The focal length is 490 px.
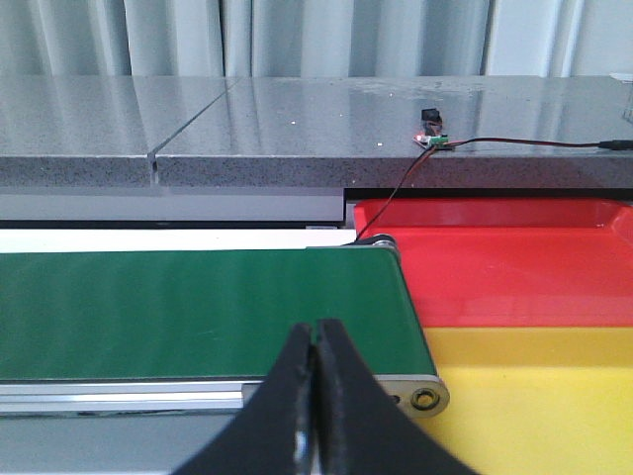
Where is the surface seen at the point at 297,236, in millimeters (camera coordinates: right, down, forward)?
(-19, 12, 589)

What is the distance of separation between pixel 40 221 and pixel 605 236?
0.683 metres

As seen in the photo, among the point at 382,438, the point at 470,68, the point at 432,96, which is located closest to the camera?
the point at 382,438

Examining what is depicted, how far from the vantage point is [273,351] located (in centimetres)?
29.1

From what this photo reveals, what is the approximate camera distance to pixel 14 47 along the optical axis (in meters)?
1.263

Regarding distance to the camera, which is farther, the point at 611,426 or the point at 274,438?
the point at 611,426

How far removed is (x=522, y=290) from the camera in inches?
18.56

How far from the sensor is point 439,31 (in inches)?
47.22

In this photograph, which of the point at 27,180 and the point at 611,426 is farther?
the point at 27,180

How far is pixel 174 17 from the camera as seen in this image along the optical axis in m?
1.175

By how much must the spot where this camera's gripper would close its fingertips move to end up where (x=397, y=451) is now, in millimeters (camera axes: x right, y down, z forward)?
(8, -2, -52)

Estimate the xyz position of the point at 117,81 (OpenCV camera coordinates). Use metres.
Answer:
(-0.412, -0.303, 1.031)

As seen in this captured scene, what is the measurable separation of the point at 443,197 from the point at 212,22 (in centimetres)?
82.9

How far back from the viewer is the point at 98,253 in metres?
0.401

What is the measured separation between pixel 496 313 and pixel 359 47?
94.1 cm

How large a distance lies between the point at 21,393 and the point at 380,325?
211 millimetres

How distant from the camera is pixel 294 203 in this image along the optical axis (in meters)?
0.596

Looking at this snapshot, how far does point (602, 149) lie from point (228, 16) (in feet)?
2.947

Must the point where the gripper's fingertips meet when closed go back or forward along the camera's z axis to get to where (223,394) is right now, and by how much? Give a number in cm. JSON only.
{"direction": "forward", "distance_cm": 15.7}

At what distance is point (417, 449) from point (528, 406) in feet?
1.034

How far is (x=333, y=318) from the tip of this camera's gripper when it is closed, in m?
0.206

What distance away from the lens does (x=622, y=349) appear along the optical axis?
36.7 cm

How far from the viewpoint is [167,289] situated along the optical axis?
35.2 cm

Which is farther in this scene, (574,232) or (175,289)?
(574,232)

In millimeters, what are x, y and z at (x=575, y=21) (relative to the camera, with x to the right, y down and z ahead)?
(584, -456, 1094)

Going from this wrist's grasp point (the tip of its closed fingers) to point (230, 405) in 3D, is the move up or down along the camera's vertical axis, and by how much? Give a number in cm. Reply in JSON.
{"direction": "down", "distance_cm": 6.9}

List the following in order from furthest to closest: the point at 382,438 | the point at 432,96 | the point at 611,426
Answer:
the point at 432,96, the point at 611,426, the point at 382,438
